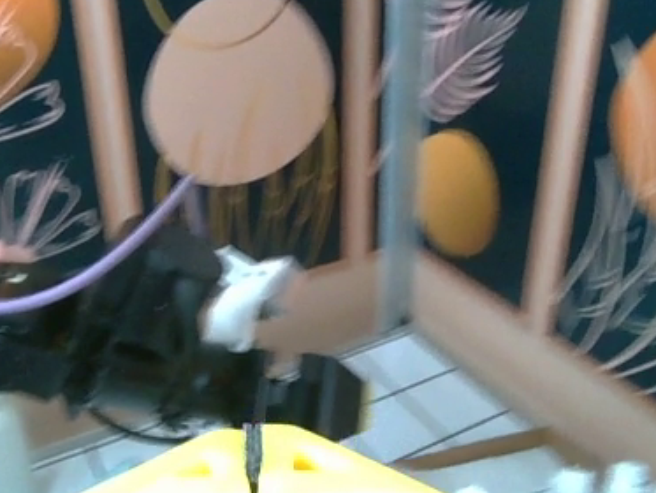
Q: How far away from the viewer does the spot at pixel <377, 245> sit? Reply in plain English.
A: Close to 109.9 cm.
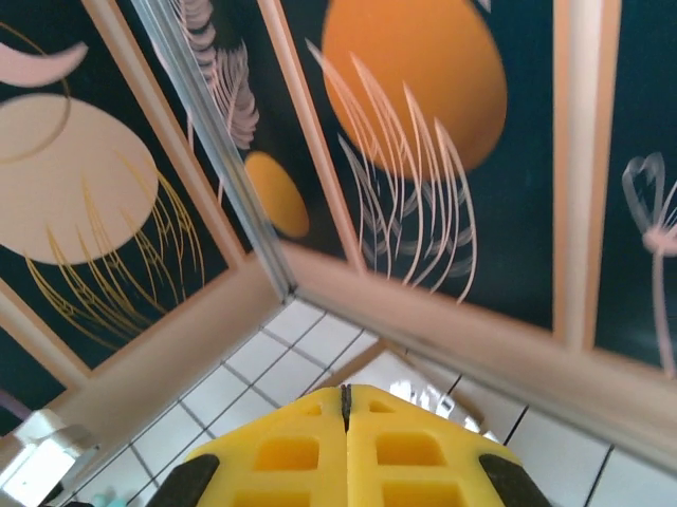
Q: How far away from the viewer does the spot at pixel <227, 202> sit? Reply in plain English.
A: Close to 82.7 cm.
